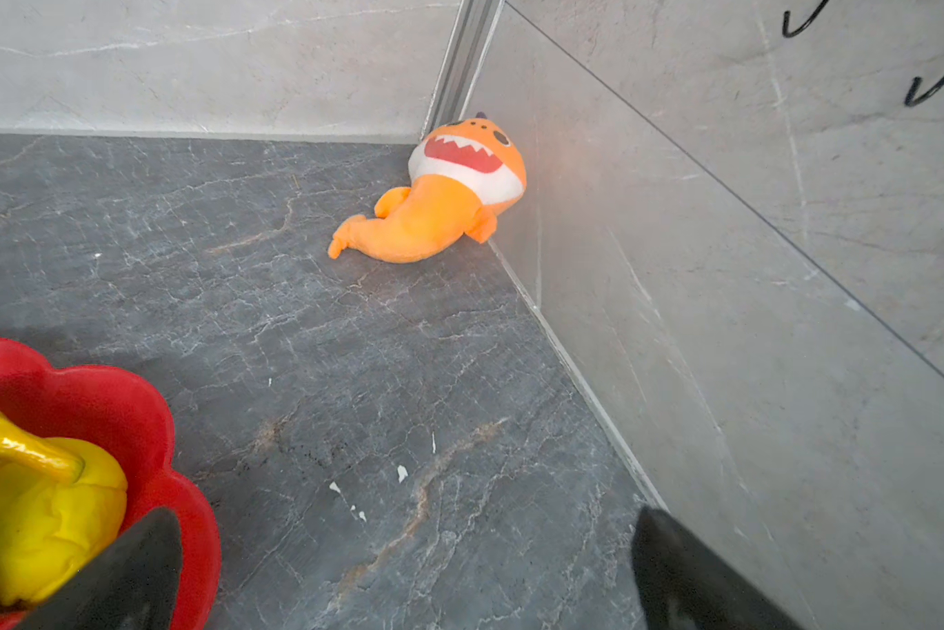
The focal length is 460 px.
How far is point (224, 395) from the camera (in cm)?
32.7
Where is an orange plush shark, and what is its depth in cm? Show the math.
Pixel: (437, 200)
Edges: (386, 262), (507, 135)
Span in pixels = sqrt((507 - 386)^2 + (262 - 135)^2) = 175 px
Actual span: about 17.5 cm
Distance from the camera = focal length * actual span / span in pixels = 460 * 17.5 / 175 = 46.0 cm
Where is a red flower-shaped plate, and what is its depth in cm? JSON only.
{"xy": [65, 379], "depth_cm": 26.1}
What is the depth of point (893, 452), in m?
0.284
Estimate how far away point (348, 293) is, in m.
0.421
